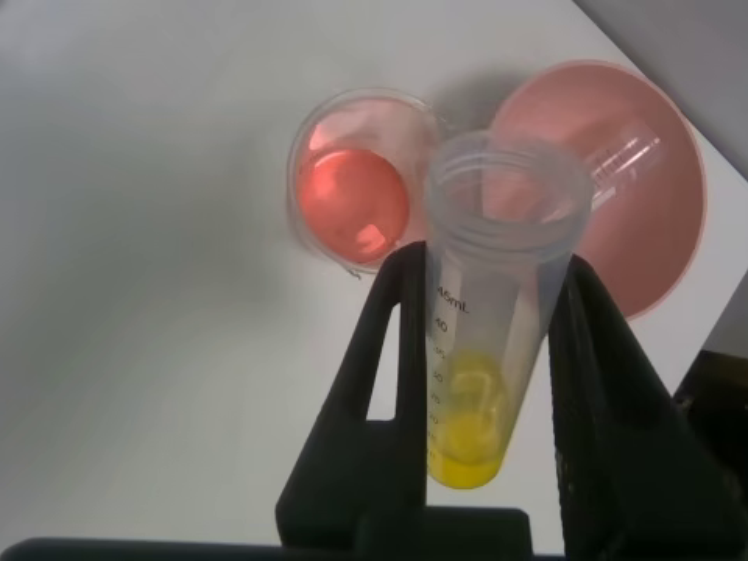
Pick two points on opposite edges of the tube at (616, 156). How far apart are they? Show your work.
Real size ≈ 4.6 cm
Opposite edges: (598, 126), (633, 186)
Size in pixels = √((633 - 598)² + (186 - 126)²) = 69 px
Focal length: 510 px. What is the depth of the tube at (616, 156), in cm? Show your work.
Distance = focal length × real size / size in pixels = 510 × 4.6 / 69 = 34.0 cm
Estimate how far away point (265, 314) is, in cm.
30.5
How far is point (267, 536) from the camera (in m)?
0.310
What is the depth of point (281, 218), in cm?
30.5
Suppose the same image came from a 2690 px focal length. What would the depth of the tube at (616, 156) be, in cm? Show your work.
Distance = focal length × real size / size in pixels = 2690 × 4.6 / 69 = 179.3 cm
